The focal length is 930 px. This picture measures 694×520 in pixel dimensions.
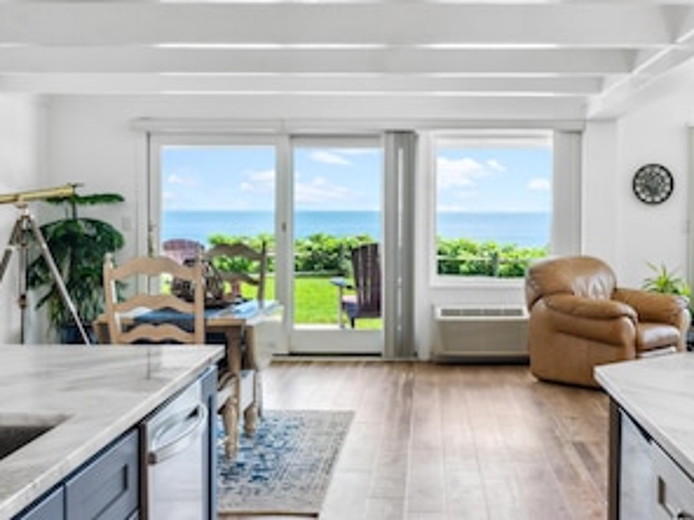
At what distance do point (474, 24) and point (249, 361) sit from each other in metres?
2.17

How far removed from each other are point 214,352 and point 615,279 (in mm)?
5271

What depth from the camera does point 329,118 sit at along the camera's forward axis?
25.2 ft

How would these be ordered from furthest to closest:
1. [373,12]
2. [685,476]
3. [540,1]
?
[373,12] → [540,1] → [685,476]

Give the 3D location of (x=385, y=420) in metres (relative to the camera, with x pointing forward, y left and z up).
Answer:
(5.74, -0.24, -0.97)

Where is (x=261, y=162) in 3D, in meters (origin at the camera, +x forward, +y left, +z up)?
(7.85, 0.71, 0.82)

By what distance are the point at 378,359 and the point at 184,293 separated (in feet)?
6.01

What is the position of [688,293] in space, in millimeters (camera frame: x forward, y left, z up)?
(7842, -2938, -294)

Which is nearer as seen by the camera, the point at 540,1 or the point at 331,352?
the point at 540,1

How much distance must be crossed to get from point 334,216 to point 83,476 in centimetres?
614

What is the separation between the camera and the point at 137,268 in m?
4.59

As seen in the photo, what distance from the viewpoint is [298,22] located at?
14.9ft

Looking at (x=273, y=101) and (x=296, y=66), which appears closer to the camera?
(x=296, y=66)

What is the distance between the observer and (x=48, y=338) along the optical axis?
26.2 ft

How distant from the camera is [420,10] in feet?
14.7

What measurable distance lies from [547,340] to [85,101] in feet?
14.1

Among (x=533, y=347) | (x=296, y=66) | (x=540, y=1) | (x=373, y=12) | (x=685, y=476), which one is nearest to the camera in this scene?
(x=685, y=476)

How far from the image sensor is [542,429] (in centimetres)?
548

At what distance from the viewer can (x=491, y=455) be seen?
492 centimetres

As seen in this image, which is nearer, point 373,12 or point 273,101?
point 373,12

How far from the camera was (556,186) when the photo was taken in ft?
25.8

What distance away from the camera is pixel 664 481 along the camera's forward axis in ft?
6.32

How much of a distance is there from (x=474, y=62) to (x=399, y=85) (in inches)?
46.4
